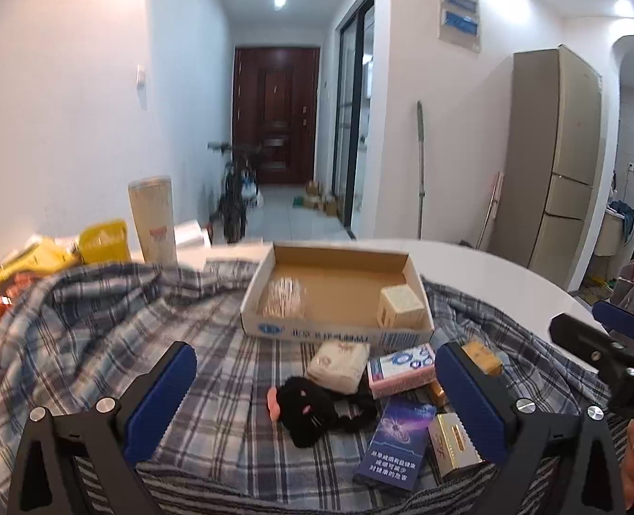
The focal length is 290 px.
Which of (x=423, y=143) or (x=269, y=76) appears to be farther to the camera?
(x=269, y=76)

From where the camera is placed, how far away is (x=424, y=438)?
206 millimetres

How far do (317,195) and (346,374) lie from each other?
3.33m

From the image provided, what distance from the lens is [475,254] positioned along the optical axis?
0.64m

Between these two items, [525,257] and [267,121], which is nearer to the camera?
[525,257]

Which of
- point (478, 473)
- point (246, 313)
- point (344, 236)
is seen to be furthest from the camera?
point (344, 236)

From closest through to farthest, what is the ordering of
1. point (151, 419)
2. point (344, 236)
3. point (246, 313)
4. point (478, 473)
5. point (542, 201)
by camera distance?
point (151, 419) < point (478, 473) < point (246, 313) < point (542, 201) < point (344, 236)

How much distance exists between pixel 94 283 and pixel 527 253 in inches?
79.49

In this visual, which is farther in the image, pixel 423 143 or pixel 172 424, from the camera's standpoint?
pixel 423 143

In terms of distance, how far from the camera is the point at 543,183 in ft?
4.21

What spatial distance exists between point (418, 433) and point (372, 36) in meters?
2.64

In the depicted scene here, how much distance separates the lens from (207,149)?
2.47m

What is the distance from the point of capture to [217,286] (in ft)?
1.42

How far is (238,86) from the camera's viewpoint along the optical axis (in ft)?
11.25

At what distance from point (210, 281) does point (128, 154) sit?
1003mm

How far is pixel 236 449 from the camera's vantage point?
0.21 metres

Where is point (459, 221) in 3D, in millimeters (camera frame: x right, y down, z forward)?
(961, -247, 1760)

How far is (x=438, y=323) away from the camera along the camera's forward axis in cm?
35.4

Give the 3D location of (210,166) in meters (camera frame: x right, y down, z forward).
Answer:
(-1.056, -0.907, 2.618)

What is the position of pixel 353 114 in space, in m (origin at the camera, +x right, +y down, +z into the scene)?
(0.328, -1.285, 2.344)

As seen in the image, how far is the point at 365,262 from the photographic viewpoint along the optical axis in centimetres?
48.8

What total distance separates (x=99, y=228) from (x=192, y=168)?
1763mm

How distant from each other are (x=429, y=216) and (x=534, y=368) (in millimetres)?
1551
